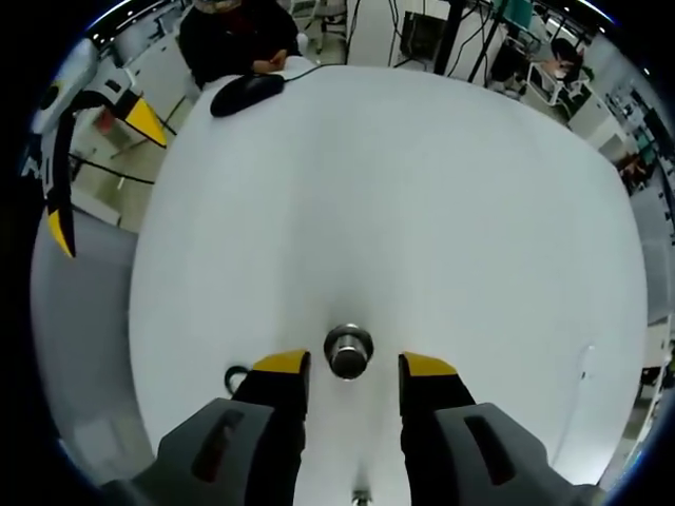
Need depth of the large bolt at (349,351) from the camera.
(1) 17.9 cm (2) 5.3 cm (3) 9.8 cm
(3)
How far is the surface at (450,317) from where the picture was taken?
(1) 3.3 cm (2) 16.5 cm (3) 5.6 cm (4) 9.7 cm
(2)
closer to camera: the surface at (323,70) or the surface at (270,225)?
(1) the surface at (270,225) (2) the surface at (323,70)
(1)
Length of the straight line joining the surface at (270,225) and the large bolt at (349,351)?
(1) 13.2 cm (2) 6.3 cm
(1)
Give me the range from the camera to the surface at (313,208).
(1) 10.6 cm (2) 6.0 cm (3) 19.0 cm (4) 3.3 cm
(3)
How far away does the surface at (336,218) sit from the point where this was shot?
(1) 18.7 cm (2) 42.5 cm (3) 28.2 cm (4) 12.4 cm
(1)
